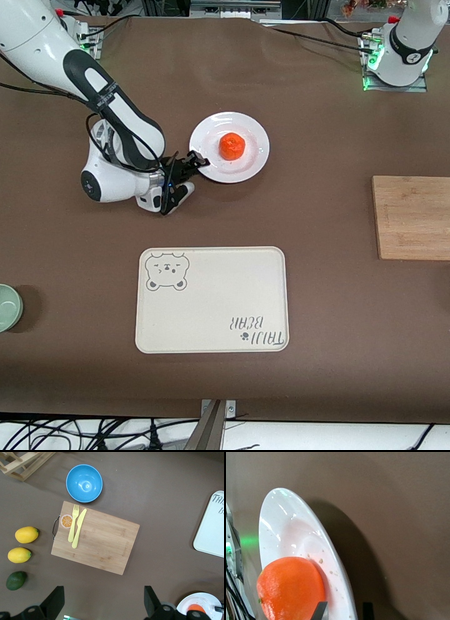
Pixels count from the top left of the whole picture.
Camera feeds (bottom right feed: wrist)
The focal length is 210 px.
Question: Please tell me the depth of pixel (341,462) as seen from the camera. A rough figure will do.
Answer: 17 centimeters from the camera.

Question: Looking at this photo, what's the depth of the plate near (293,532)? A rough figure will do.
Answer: It's about 24 centimeters away.

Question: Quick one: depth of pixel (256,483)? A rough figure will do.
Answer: 37 centimeters or so.

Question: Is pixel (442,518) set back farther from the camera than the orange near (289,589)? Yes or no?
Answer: no

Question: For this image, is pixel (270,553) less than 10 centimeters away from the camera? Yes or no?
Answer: no

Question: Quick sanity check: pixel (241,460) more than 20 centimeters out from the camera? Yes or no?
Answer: yes

